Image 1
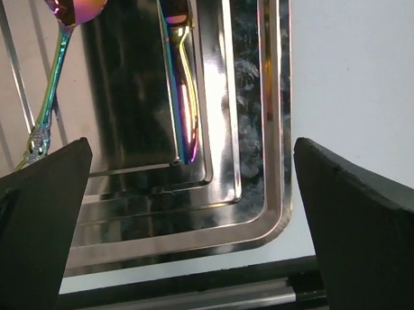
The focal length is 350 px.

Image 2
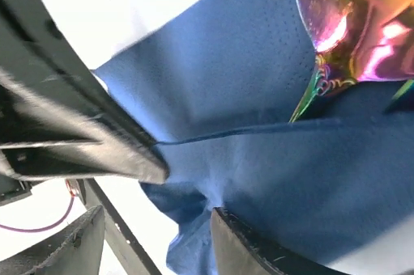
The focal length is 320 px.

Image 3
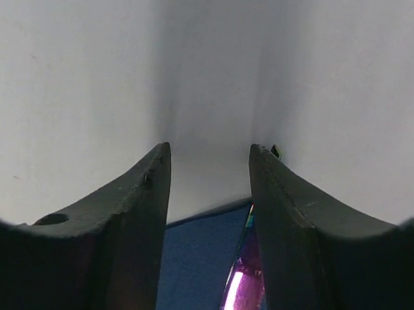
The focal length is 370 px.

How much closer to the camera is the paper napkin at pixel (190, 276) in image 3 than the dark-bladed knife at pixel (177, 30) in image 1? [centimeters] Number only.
7.0
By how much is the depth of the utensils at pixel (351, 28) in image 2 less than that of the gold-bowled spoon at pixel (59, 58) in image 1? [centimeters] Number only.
17.1
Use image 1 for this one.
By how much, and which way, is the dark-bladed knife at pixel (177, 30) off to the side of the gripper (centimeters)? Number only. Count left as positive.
+1.0
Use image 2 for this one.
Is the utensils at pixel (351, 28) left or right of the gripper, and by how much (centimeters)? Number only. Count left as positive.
-4.6
